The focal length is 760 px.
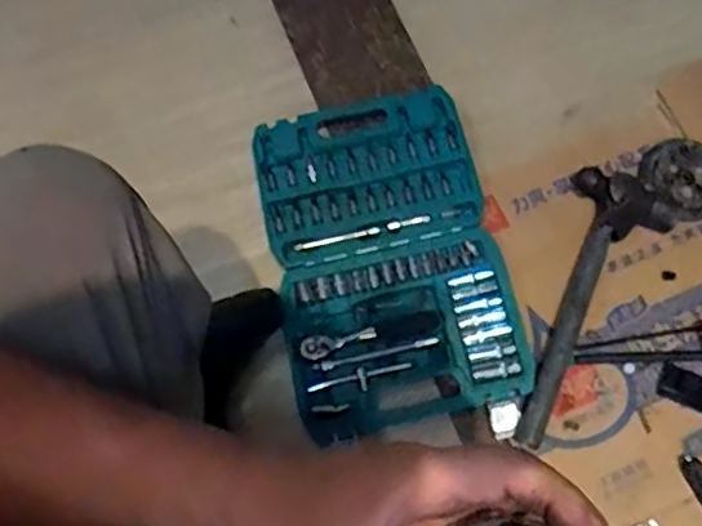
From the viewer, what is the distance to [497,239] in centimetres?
90.6

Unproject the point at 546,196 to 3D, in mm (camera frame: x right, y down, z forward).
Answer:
(241, -82, 927)

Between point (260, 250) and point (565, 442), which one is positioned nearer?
point (565, 442)

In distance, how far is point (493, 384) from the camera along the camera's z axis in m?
0.798

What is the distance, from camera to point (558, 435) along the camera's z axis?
0.788m

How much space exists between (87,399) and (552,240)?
66.6cm

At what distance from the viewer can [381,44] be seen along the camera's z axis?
108.9 centimetres

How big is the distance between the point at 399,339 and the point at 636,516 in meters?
0.301

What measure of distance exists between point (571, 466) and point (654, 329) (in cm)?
19.1

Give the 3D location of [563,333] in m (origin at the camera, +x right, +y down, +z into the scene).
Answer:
(0.230, 0.076, 0.813)

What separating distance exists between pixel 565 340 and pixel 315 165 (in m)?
0.364

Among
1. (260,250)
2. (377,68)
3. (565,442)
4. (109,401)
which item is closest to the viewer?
(109,401)

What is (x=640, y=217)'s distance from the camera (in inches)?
33.87

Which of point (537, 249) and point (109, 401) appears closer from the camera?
point (109, 401)

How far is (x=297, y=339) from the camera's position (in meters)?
0.853

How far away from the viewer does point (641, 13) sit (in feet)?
3.632

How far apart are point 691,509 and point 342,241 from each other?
0.468 meters

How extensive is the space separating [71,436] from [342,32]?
0.859 m

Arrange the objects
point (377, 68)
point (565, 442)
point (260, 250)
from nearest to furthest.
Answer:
point (565, 442) < point (260, 250) < point (377, 68)

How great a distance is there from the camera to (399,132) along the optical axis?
3.137 feet

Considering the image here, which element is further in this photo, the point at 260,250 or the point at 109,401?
the point at 260,250

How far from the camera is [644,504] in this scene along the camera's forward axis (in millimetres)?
764

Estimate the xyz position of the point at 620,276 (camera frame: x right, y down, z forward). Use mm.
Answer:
(313, 16, 872)
